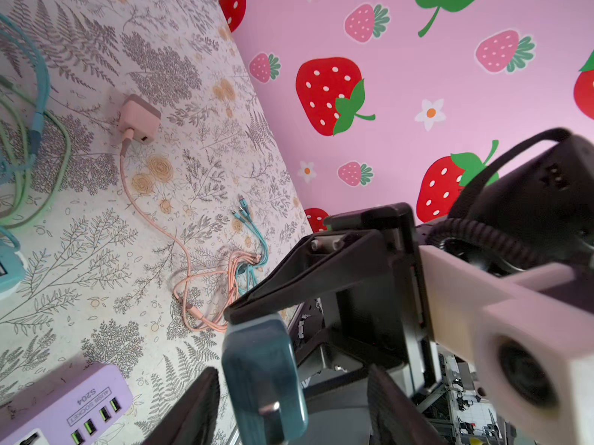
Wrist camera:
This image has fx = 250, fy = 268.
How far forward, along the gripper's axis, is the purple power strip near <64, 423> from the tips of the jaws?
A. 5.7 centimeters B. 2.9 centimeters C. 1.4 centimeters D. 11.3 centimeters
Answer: A.
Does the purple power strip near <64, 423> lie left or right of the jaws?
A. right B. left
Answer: B.
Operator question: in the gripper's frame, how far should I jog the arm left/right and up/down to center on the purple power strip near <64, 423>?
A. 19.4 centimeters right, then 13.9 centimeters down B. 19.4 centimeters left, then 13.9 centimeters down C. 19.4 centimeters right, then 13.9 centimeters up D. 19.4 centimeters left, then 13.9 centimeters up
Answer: B.
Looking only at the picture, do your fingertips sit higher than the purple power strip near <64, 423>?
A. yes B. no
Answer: A.
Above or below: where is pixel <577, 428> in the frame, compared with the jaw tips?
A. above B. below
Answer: B.
